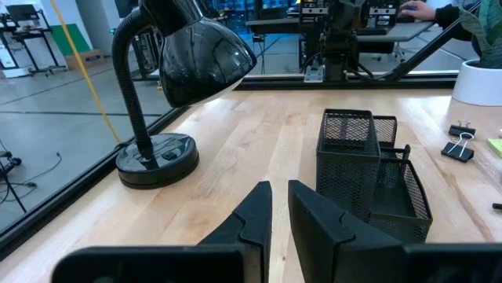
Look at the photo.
left or right of the jaws: the black desk lamp
Format: JSON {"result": "left"}
How much does the wrist need to advance for the fingertips to be even with the black desk lamp? (in millimeters) Roughly is fine. Format: JSON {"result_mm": 212}
Please say if the clip at 463,154 is on the left or right of the tool. Format: JSON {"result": "right"}
how far is the clip at 463,154 in front of gripper along the direction its pointing
(in millimeters) Roughly is fine. Format: JSON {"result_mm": 237}
